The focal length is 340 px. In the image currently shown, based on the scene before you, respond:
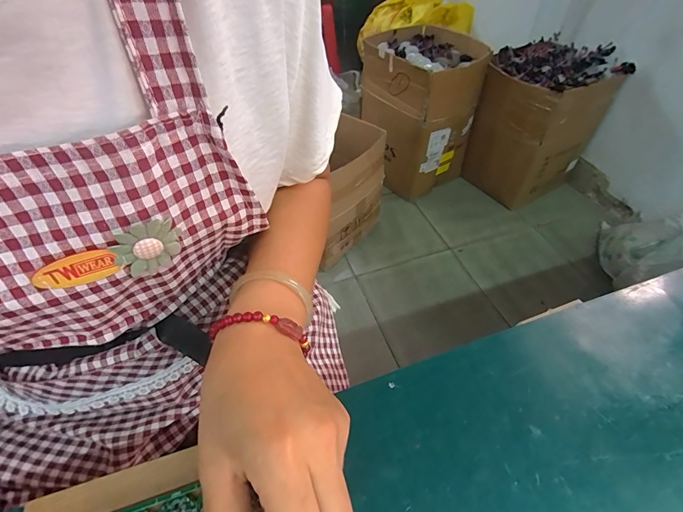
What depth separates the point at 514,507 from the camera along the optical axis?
0.651ft

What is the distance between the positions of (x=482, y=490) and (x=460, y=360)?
0.085 meters

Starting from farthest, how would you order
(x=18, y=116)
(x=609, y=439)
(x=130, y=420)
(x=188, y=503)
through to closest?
1. (x=130, y=420)
2. (x=609, y=439)
3. (x=188, y=503)
4. (x=18, y=116)

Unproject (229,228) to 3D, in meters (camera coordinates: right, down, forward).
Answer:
(-0.078, -0.019, 0.245)

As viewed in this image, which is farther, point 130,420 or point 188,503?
point 130,420

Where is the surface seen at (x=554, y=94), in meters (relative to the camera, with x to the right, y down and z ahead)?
(0.671, -0.505, 1.055)

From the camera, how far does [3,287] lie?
18.7cm

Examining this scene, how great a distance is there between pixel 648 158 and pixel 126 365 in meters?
1.618

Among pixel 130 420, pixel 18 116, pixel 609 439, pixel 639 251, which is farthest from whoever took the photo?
pixel 639 251

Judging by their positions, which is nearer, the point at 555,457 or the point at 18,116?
the point at 18,116

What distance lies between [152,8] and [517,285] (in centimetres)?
119.3

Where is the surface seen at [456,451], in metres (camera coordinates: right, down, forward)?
(0.077, 0.130, 0.219)

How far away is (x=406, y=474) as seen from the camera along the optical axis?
0.211 meters

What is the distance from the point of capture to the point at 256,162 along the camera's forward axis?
0.798 feet

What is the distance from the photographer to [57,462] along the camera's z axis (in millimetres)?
318

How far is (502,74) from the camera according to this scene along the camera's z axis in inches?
45.74

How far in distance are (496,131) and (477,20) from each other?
2.202 ft

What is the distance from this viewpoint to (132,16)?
0.159 m

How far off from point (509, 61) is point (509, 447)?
135.1cm

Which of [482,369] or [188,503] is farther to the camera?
[482,369]

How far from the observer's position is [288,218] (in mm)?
309

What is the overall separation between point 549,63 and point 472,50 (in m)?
0.273

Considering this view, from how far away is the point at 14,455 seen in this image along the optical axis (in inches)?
12.46
